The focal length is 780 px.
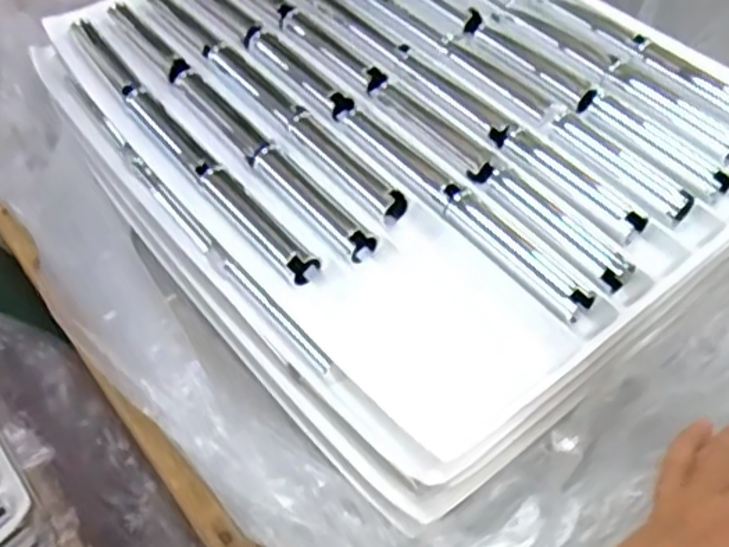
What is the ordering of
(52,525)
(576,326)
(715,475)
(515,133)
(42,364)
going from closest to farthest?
(715,475) < (576,326) < (515,133) < (52,525) < (42,364)

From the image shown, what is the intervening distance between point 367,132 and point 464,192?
8.7cm

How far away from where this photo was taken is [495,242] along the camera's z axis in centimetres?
41.9

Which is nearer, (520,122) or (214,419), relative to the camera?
(214,419)

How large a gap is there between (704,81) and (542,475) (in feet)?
0.869

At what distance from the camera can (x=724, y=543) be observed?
325 mm

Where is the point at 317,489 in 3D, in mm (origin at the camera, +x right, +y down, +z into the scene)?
(-25, 115, 423)

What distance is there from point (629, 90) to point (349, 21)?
195 mm

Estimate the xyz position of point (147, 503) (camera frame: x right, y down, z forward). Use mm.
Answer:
(-208, 221, 766)

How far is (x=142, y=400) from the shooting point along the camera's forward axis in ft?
1.388

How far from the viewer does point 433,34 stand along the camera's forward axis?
512mm

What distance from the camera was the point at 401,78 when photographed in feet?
1.633

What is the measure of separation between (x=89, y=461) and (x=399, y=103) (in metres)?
0.484

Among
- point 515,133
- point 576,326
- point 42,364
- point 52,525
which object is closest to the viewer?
point 576,326

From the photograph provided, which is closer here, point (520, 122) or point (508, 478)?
point (508, 478)

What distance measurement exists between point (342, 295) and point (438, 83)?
0.160 meters

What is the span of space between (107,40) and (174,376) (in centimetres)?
26.1

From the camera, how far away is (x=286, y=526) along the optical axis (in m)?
0.393

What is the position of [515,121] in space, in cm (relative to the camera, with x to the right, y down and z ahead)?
(9.1, -9.1, 46.7)

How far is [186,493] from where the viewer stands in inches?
17.20

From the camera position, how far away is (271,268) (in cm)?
42.5

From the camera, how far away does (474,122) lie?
469mm

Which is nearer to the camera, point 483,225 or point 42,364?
point 483,225
